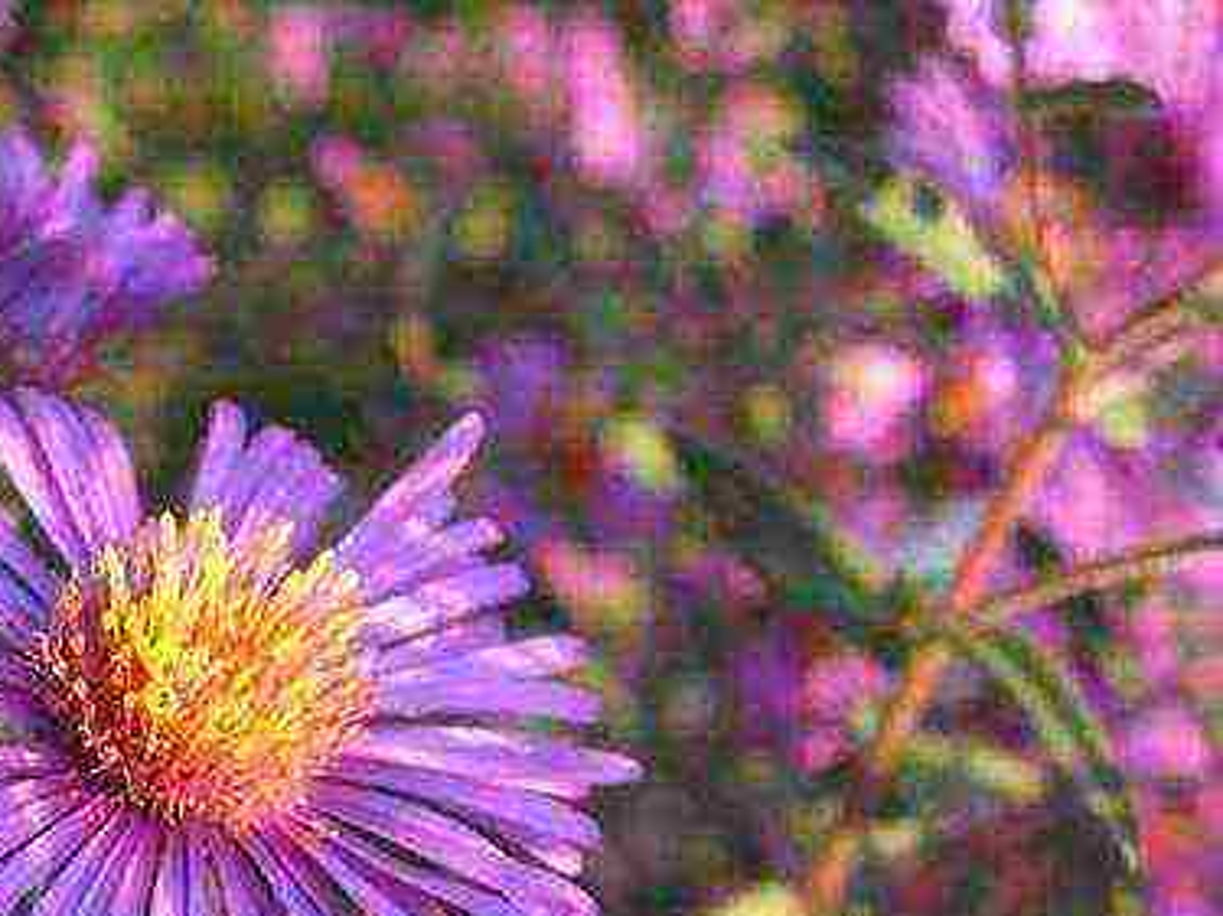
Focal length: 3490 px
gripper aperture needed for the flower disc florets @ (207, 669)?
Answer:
0.014 m
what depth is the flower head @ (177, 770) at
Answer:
0.152 m
